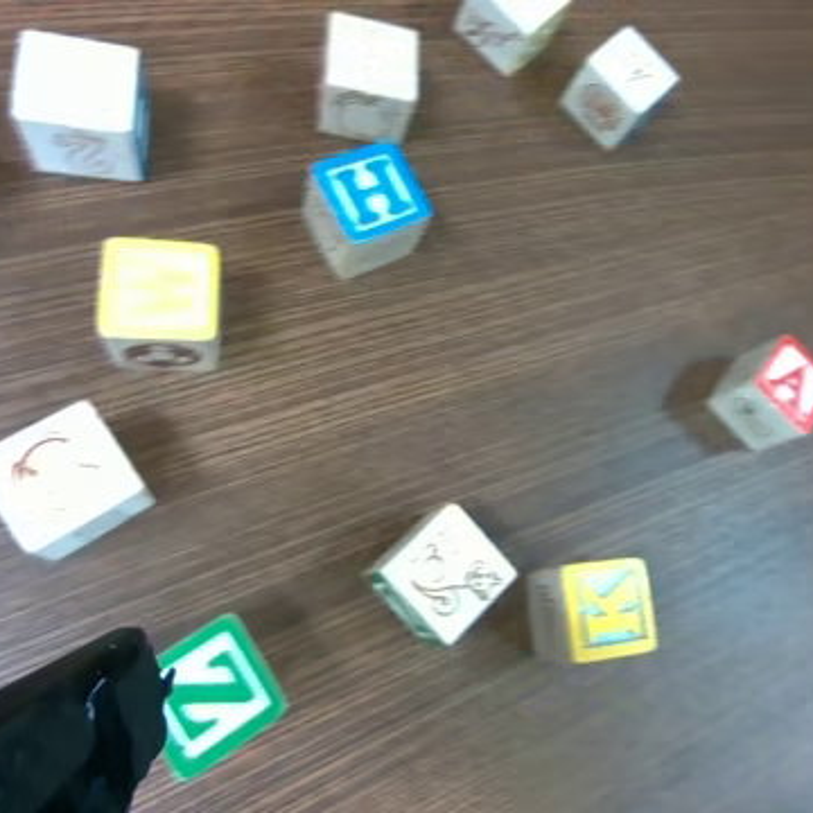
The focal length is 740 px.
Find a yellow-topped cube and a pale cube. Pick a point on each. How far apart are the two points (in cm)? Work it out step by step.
Yellow-topped cube: pixel (159, 306), depth ≈ 20.9 cm
Pale cube: pixel (57, 477), depth ≈ 18.9 cm
Difference in the image plane ≈ 5.0 cm
Depth difference = 20.9 − 18.9 = 2.0 cm
Distance = √(difference in the image plane² + depth difference²) = √(5.0² + 2.0²) = 5.4 cm
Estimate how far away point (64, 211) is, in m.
0.236
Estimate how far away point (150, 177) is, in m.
0.248
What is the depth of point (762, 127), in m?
0.360
